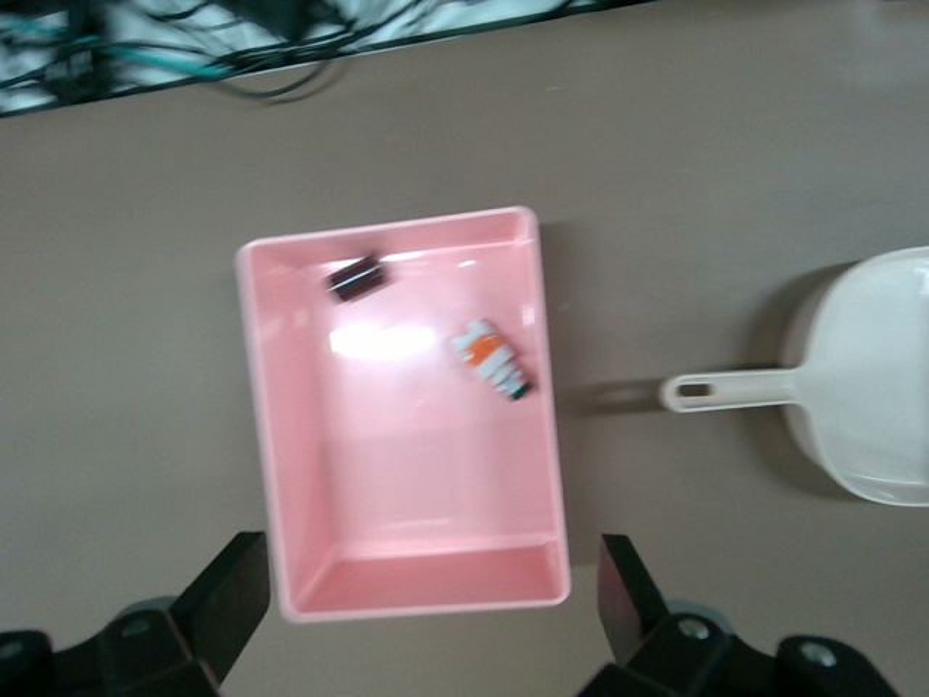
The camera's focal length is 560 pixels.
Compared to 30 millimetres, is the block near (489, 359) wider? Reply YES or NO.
YES
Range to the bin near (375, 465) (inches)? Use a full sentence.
Seen from the camera, the bin near (375, 465) lies at a depth of 22.3 inches.
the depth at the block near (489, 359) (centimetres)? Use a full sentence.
The estimated depth of the block near (489, 359) from the camera is 53.3 centimetres.
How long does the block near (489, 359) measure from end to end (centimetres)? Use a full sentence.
The real-world length of the block near (489, 359) comes to approximately 8.2 centimetres.
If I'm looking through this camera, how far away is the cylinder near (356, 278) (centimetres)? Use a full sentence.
The depth of the cylinder near (356, 278) is 53.9 centimetres.
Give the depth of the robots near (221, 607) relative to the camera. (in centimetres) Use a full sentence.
The distance from the camera to the robots near (221, 607) is 12.3 centimetres.
